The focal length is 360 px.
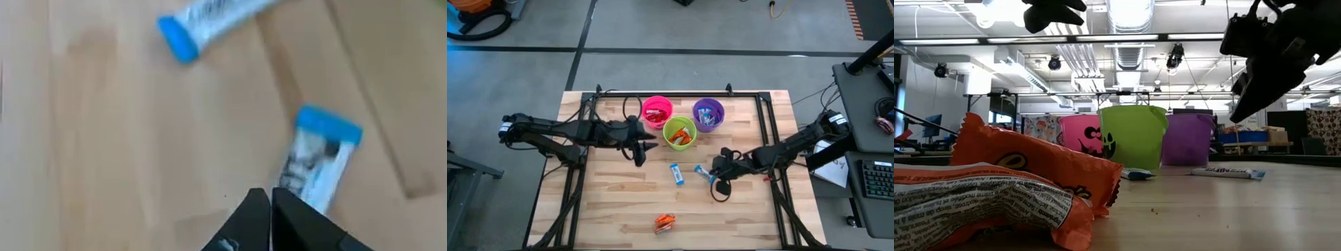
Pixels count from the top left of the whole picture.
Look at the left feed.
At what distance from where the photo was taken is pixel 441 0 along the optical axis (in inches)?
8.14

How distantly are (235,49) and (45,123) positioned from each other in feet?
0.399

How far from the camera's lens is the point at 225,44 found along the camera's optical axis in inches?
8.68

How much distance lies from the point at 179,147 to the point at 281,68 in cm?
7.4

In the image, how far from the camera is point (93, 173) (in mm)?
202

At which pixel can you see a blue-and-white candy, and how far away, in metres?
[316, 165], 0.177 metres

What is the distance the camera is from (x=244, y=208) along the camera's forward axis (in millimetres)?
87

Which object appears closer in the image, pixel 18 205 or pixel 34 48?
pixel 18 205

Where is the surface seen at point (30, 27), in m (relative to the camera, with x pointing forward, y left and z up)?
(0.249, 0.128, 0.065)

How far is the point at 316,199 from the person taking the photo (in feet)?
0.562

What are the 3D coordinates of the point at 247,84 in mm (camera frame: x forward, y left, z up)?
(208, -14, 23)

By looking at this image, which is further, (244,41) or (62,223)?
(244,41)

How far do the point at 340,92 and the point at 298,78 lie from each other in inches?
0.97

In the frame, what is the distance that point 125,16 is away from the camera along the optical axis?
0.240 metres

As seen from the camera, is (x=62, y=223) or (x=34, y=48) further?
(x=34, y=48)

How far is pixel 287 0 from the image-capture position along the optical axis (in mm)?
226

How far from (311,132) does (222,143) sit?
4.8 cm

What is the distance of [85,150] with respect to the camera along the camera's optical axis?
20.8 cm
